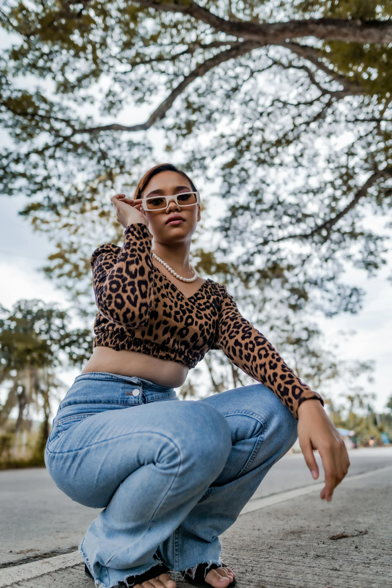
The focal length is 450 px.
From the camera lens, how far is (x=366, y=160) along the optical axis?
22.7 ft

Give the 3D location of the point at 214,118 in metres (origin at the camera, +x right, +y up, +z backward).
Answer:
(0.30, 2.90, -7.39)

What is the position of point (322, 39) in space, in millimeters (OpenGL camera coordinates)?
(1264, 2551, -4488)

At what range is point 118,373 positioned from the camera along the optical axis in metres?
1.48

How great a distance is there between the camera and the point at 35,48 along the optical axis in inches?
233

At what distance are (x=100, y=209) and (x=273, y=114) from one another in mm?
3907

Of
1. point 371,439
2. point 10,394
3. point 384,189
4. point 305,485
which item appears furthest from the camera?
point 371,439

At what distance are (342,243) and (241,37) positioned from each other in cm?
390

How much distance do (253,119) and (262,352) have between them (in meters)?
6.59

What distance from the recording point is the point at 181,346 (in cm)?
159

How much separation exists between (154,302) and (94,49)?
571cm

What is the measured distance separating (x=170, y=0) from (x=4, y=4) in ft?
7.26

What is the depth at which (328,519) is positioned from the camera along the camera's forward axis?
2.54m

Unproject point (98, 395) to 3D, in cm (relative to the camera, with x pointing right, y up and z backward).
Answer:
(-31, -32, -142)

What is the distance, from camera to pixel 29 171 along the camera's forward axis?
20.4 feet

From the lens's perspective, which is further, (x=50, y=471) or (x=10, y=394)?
(x=10, y=394)

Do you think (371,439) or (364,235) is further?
(371,439)

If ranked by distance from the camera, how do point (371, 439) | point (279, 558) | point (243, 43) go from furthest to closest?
point (371, 439) → point (243, 43) → point (279, 558)

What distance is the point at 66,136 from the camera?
6523 millimetres

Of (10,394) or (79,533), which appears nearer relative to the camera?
(79,533)

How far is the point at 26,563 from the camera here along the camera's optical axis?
5.60ft

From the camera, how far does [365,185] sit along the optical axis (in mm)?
6469

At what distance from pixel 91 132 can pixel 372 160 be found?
4.26 m
